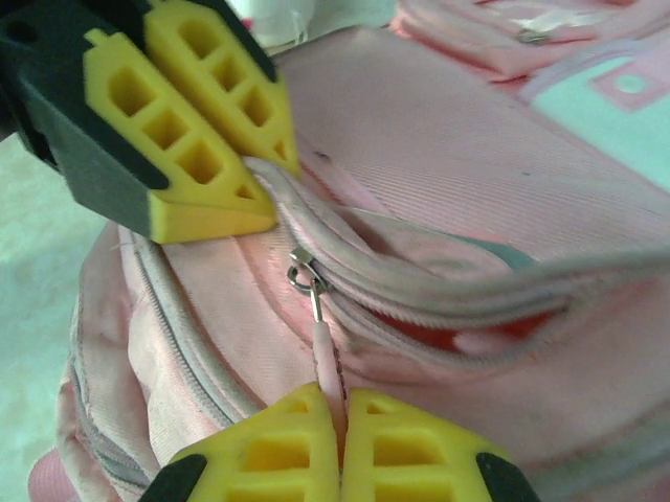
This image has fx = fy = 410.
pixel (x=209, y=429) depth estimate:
11.3 centimeters
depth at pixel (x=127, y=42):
10.0 centimeters
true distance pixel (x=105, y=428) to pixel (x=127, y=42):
12.3 centimeters
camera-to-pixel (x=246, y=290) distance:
12.2 centimeters
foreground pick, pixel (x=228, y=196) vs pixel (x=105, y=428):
pixel (x=228, y=196)
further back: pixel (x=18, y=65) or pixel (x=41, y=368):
pixel (x=41, y=368)
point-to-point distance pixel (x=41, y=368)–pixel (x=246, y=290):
22.0 centimeters
